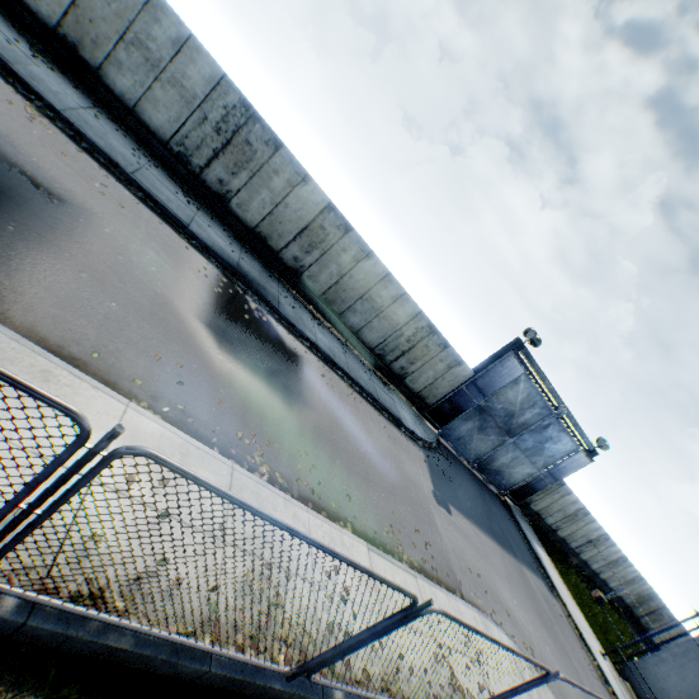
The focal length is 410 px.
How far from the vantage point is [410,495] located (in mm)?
12997

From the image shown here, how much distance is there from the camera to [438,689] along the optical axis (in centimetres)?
720

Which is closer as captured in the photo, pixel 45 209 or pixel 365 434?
pixel 45 209

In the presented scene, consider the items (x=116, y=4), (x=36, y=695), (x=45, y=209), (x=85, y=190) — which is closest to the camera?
(x=36, y=695)

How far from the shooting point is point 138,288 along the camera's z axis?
820cm

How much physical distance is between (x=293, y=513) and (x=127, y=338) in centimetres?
422

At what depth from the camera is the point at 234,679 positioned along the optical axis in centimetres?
442

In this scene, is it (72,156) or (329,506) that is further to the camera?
(72,156)

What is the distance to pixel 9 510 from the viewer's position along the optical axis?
2722mm

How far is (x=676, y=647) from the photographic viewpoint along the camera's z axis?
2002 cm

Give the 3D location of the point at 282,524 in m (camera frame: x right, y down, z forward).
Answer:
(-0.55, 1.44, 3.26)

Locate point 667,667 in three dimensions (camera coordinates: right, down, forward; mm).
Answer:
(15839, 15876, 19755)

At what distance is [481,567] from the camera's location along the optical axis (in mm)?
14040

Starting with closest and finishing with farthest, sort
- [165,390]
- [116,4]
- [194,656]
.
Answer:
1. [194,656]
2. [165,390]
3. [116,4]

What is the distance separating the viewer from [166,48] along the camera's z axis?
39.8 feet

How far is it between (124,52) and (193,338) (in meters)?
9.52

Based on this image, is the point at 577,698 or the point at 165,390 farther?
the point at 577,698

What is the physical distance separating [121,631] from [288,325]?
10.8 m

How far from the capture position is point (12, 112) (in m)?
8.66

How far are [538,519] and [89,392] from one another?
30.9 meters

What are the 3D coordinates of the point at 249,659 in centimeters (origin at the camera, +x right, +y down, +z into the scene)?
(-114, 352, 445)

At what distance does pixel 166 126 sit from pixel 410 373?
1373cm

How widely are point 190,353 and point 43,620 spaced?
5.35 metres
